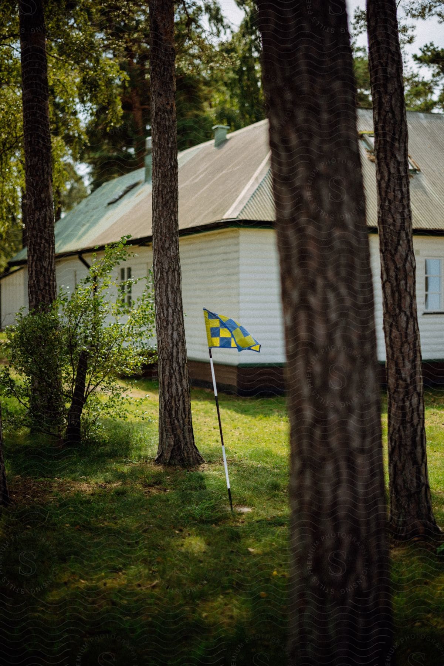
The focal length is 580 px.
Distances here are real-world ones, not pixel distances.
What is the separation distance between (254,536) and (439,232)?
31.3 ft

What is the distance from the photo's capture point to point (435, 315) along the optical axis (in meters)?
12.4

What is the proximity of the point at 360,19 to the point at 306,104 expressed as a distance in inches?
147

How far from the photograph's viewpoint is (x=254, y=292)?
11016mm

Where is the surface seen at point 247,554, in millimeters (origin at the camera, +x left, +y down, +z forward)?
(-167, 1476, 3840)

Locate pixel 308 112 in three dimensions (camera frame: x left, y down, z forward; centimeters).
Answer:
(-39, -100, 261)

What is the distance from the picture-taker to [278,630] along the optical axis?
9.99 ft

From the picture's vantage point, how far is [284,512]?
4.62 meters

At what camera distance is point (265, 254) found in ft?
36.5

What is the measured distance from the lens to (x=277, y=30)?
265cm

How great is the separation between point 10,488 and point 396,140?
4218mm

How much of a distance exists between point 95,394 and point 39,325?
3.38ft

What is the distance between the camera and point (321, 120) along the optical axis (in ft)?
8.56

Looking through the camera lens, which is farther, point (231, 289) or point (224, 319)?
point (231, 289)

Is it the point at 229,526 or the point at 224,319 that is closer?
the point at 229,526

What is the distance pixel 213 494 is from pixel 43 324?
2587 millimetres

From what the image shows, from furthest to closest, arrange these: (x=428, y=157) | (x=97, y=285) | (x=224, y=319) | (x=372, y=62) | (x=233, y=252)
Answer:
(x=428, y=157), (x=233, y=252), (x=97, y=285), (x=224, y=319), (x=372, y=62)

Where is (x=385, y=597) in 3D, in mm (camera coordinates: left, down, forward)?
(-805, 1300, 2834)

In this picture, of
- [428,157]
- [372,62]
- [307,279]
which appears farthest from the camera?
[428,157]

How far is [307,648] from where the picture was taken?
2.76 metres

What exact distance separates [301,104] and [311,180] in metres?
0.35

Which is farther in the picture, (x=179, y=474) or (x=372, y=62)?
(x=179, y=474)

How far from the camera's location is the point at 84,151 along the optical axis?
81.8 ft
